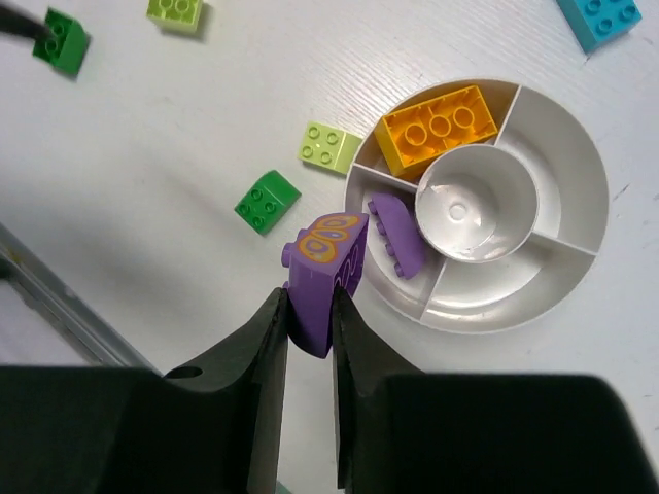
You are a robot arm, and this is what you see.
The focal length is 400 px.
the dark green lego located at column 271, row 198_width:
4.8 centimeters
farther target (the purple lego located at column 323, row 259, the dark green lego located at column 271, row 198):
the dark green lego
real distance the dark green lego located at column 271, row 198 to the purple lego located at column 323, row 259:
21.7 centimeters
